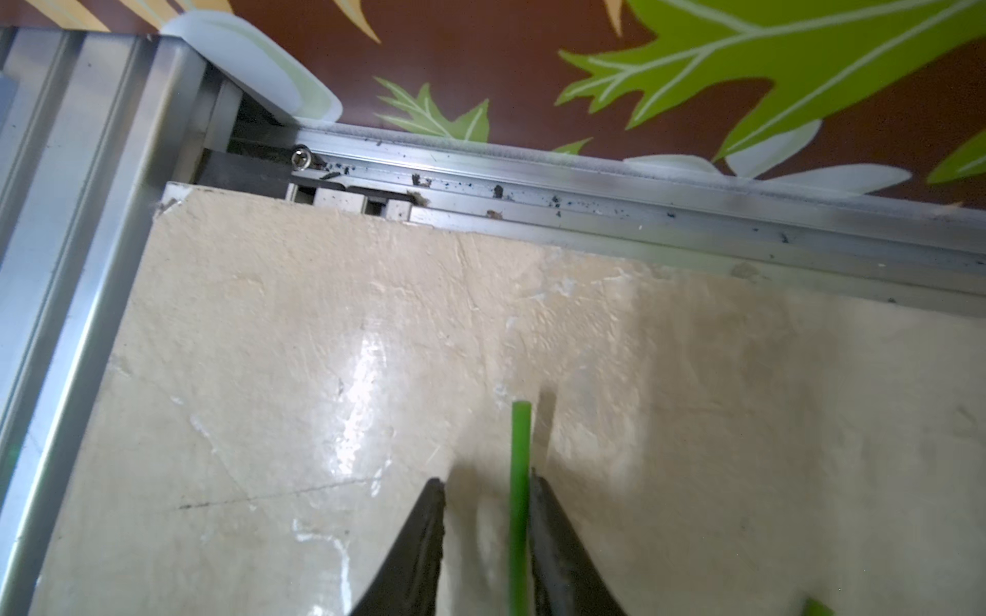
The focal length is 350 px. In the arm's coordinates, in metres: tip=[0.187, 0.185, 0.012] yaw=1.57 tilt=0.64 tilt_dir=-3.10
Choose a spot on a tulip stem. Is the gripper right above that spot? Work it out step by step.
Tulip stem: pixel (519, 453)
Going straight down, the gripper lands at: (490, 490)
Offset right in the picture ≈ 0.009 m
Offset up in the picture ≈ 0.012 m
Picture right, in the arm's axes = (cos(yaw), sin(yaw)) = (cos(1.57), sin(1.57)) = (0.001, 1.000)
Picture up, in the arm's axes = (-sin(yaw), cos(yaw)) = (-1.000, 0.001)
Move = offset right × picture right + offset up × picture up = 0.009 × (0.001, 1.000) + 0.012 × (-1.000, 0.001) = (-0.012, 0.009) m
Target = tip + move = (0.187, 0.185) + (-0.012, 0.009) = (0.175, 0.194) m
Length of the move = √((-0.012)² + 0.009²) = 0.015 m
Lined up (within 0.02 m)? 0.015 < 0.02, so yes
